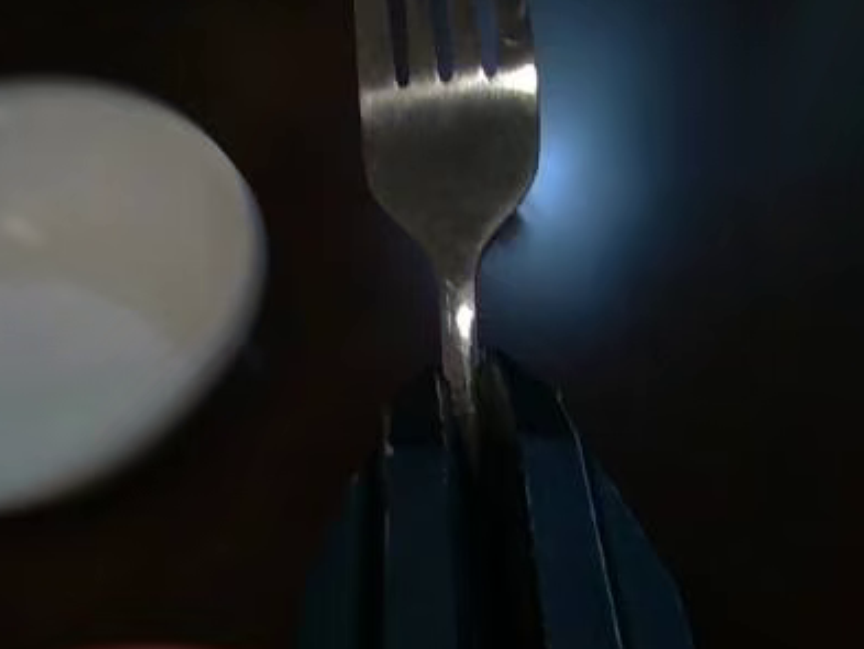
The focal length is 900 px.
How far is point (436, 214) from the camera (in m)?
0.117
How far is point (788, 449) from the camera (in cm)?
24.9
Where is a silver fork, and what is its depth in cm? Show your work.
Pixel: (447, 141)
Opposite edges: (361, 119), (536, 105)
Apparent span = sqrt((536 - 361)^2 + (119 - 105)^2) = 176 px
Real span: about 2.4 cm
Depth = focal length * real span / apparent span = 900 * 2.4 / 176 = 12.3 cm
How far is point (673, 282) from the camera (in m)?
0.291
